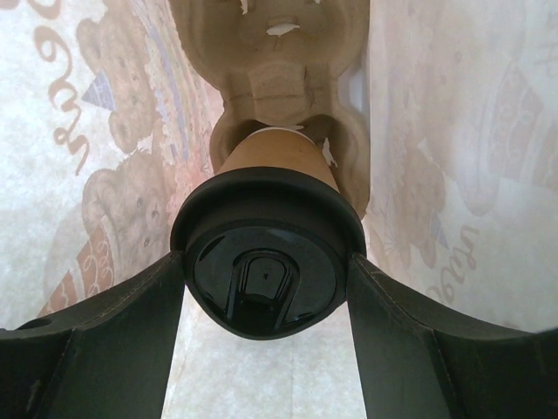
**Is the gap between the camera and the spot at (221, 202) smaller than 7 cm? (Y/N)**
N.

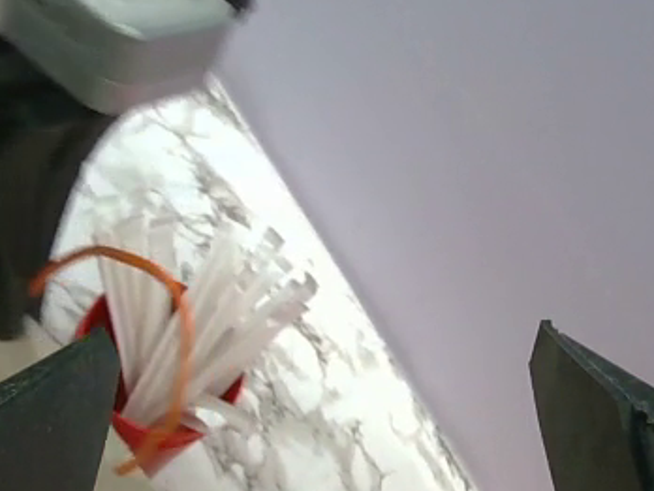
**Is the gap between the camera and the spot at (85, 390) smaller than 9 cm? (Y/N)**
N.

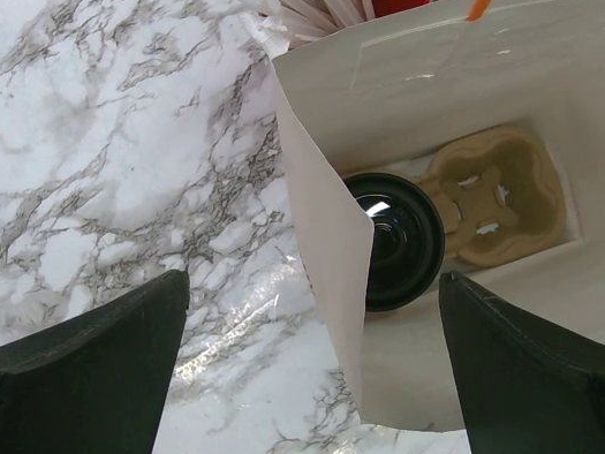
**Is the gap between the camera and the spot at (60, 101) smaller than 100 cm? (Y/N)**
Y.

